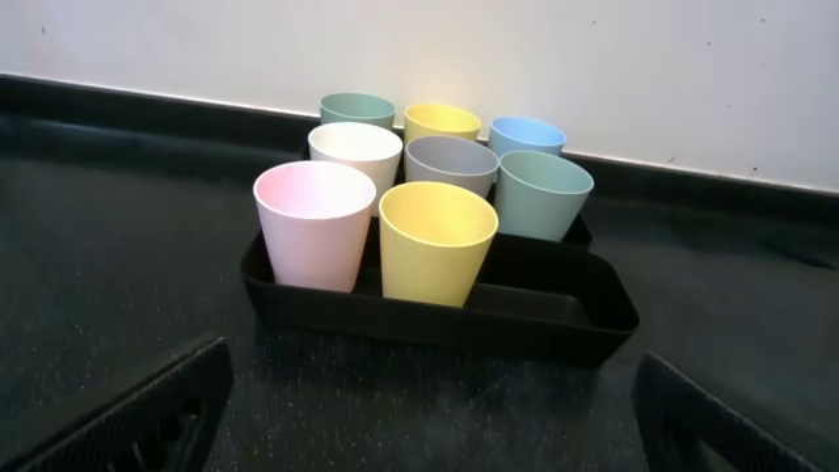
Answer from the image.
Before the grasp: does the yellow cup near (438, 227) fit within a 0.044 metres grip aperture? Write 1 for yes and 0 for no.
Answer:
0
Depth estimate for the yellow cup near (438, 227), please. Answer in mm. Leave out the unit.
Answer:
323
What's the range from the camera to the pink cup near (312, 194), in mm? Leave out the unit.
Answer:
311
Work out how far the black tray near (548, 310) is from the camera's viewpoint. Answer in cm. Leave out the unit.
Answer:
34.6
